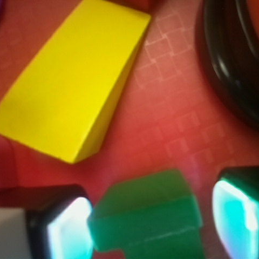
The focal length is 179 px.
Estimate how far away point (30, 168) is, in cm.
7.3
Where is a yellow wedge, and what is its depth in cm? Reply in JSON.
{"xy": [70, 81], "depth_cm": 5.6}
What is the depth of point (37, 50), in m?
0.07
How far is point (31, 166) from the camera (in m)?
0.07
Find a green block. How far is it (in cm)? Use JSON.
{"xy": [148, 218], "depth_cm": 4.6}
